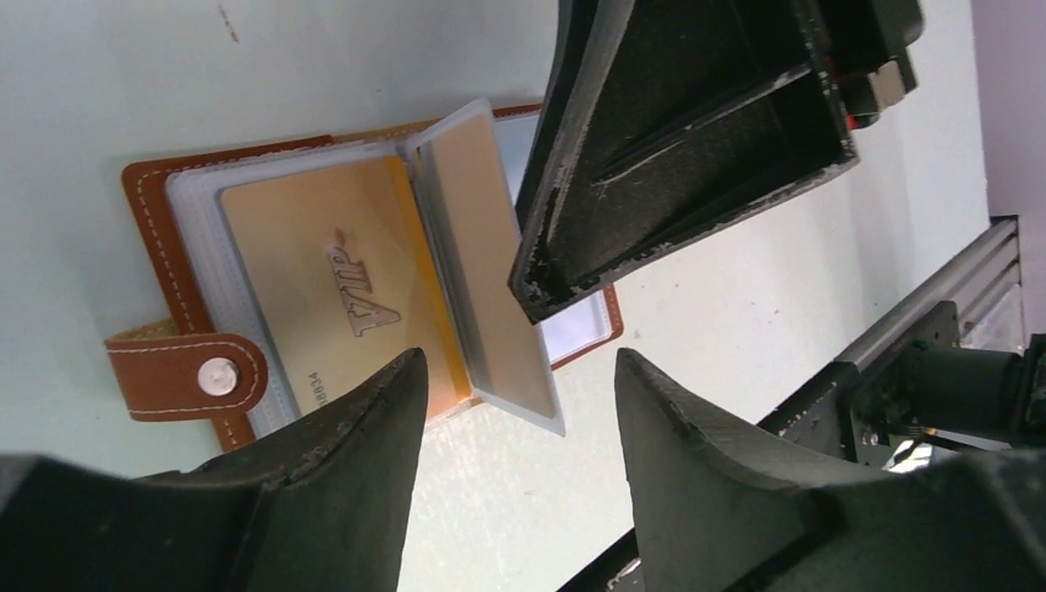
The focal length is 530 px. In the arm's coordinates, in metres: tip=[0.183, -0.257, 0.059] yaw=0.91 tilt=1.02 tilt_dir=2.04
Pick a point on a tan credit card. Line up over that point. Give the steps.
Tan credit card: at (328, 233)
Going straight down, the gripper lands at: (516, 360)
Error right in the image ≈ -0.042 m
Error up in the image ≈ 0.037 m
Image right, in the arm's axes = (cos(yaw), sin(yaw)) = (cos(0.91), sin(0.91)) = (0.614, 0.790)
Image up, in the arm's axes = (-sin(yaw), cos(yaw)) = (-0.790, 0.614)
Move = error right * image right + error up * image up = -0.042 * (0.614, 0.790) + 0.037 * (-0.790, 0.614) = (-0.055, -0.010) m
Target = tip + move = (0.183, -0.257) + (-0.055, -0.010) = (0.128, -0.267) m
Distance to move = sqrt((-0.055)^2 + (-0.010)^2) = 0.056 m
Lined up before moving (within 0.02 m)? 0.056 >= 0.02, so no
